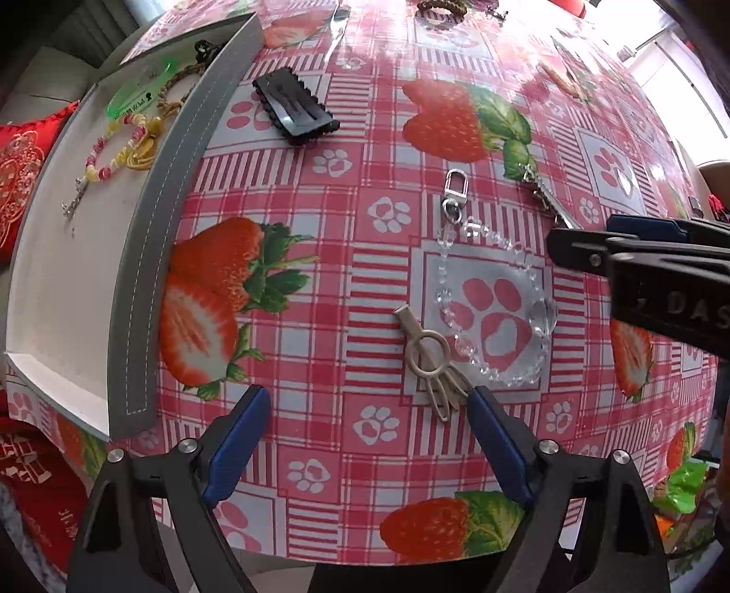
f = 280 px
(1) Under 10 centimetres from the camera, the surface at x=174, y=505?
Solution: yes
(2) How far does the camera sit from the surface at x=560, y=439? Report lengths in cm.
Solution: Its depth is about 11.5 centimetres.
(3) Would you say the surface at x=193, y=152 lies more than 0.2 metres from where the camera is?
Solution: no
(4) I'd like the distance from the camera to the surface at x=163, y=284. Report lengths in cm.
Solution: 11.5 centimetres, roughly.
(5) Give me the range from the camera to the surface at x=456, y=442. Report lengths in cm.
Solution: Looks like 11.5 centimetres.
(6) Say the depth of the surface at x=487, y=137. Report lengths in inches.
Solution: Estimated at 5.2 inches.
